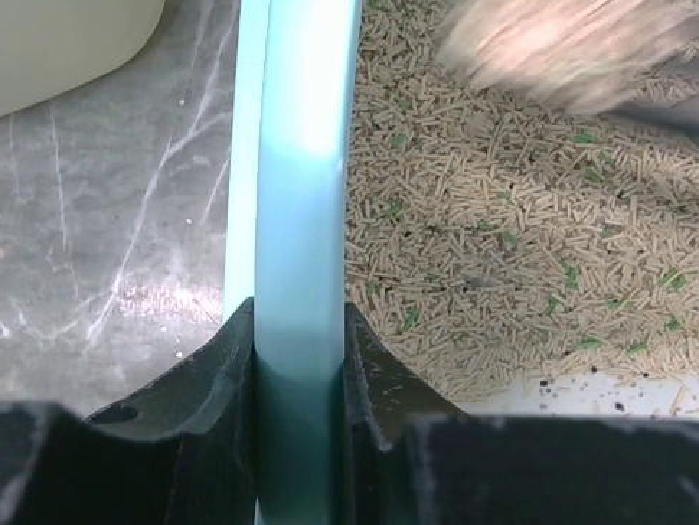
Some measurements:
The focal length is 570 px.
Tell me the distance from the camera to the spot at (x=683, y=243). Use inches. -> 10.0
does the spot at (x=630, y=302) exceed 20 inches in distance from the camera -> no
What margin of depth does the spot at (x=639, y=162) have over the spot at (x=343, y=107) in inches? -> 6.4
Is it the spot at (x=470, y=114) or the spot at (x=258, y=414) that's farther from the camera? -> spot at (x=470, y=114)
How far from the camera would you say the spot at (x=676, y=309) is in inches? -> 10.2
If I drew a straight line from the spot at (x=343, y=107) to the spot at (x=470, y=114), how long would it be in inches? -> 7.0
